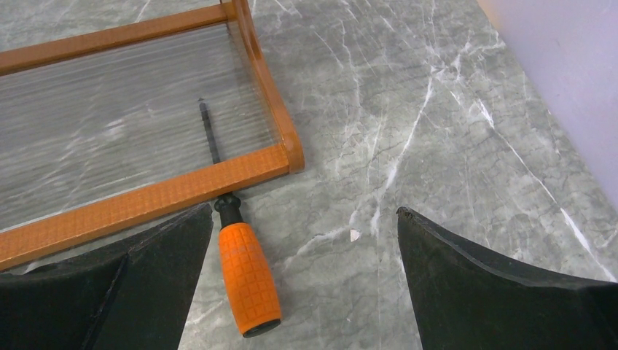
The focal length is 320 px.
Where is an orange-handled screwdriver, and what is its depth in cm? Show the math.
Location: (248, 276)
Edges: (222, 269), (264, 258)
Size in the image = sqrt((264 - 222)^2 + (269 - 258)^2) = 43 px
True size: about 2.5 cm
Depth = focal length * true size / size in the image = 320 * 2.5 / 43 = 18.6 cm
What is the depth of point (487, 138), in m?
0.26
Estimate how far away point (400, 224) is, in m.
0.14
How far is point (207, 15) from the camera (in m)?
0.29
